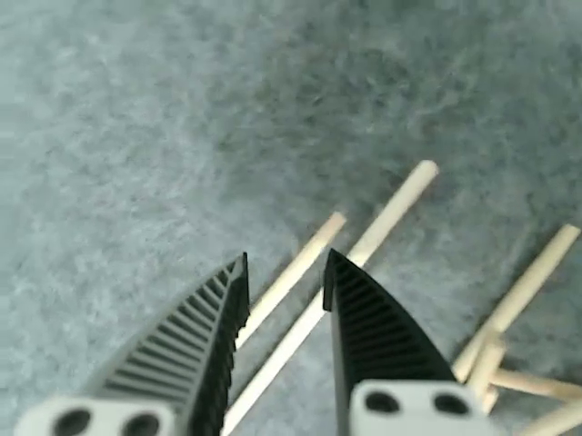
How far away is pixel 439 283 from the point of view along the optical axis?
0.141m

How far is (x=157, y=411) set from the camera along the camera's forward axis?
0.072 meters

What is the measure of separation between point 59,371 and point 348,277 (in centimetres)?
13.9

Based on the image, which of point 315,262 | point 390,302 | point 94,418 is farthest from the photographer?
point 315,262

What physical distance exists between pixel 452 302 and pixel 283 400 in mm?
71

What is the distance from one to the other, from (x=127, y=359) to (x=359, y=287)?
0.190 feet

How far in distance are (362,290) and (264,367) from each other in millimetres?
64

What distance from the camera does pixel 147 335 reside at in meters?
0.092

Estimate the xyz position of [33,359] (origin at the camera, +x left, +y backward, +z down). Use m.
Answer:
(0.107, -0.178, 0.062)

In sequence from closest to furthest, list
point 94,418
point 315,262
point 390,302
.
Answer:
point 94,418 → point 390,302 → point 315,262

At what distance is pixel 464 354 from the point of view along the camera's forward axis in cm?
14.3

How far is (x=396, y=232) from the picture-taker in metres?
0.138

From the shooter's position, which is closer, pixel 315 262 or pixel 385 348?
pixel 385 348

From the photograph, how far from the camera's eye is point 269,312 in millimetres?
149

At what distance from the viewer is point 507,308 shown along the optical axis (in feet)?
0.448

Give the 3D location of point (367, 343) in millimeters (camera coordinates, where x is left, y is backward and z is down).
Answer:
(-19, -91, 28)

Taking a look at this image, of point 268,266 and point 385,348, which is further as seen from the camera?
point 268,266

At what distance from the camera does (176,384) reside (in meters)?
0.081

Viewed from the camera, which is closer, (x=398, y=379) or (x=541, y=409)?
(x=398, y=379)

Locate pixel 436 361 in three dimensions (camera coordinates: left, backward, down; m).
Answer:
(-0.032, -0.086, 0.031)

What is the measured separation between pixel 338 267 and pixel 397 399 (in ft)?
0.151

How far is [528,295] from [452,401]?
0.077 m

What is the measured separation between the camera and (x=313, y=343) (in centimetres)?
14.8
